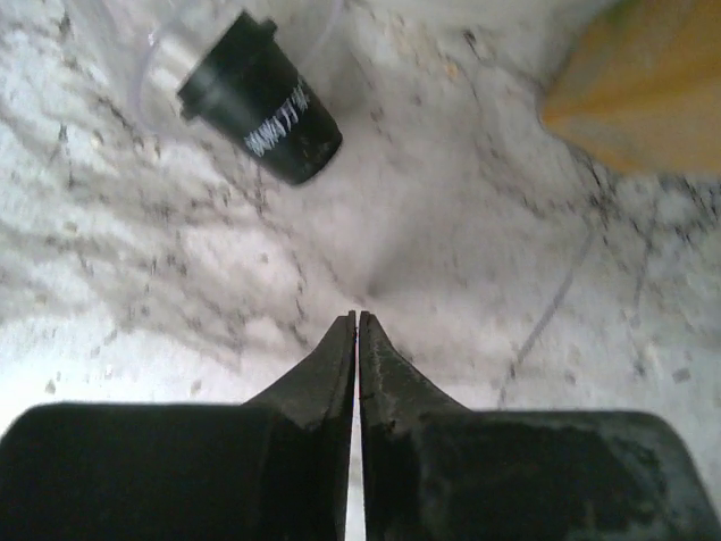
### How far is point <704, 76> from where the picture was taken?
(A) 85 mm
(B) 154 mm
A

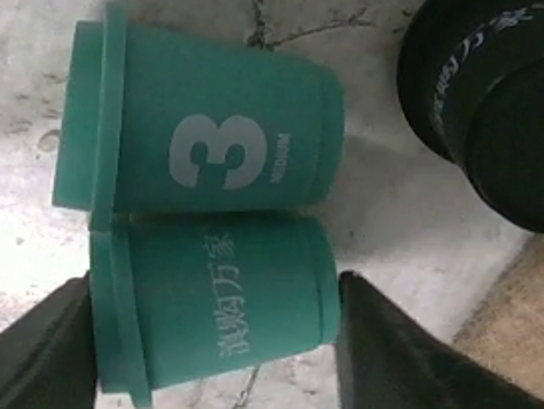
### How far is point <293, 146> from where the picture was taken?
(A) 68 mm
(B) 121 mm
B

